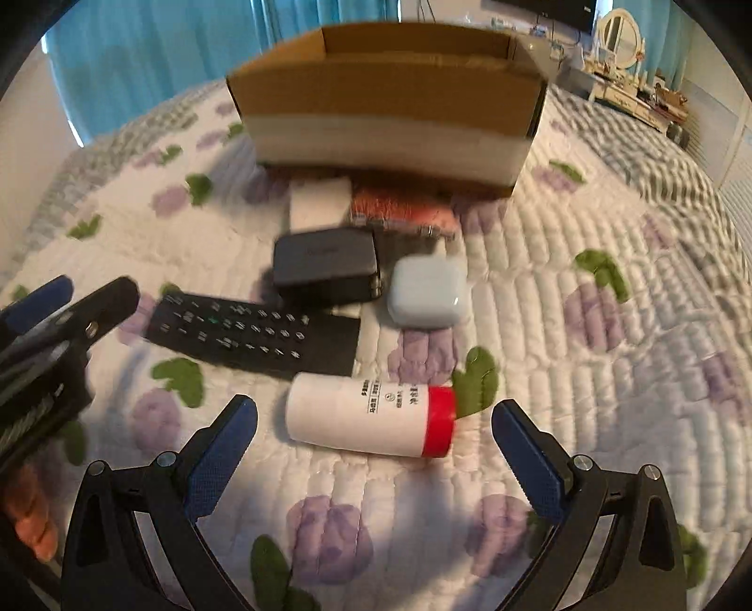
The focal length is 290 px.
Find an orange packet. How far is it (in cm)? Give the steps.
Position in the image: (400, 207)
Edges: (350, 202), (458, 221)
Size in pixels = sqrt((458 - 350)^2 + (221 - 202)^2) = 110 px
Physical size ≈ 7.3 cm
Depth = focal length * physical size / size in pixels = 290 * 7.3 / 110 = 19.2 cm
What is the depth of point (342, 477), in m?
0.127
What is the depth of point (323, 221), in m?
0.191
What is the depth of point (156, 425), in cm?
11.6
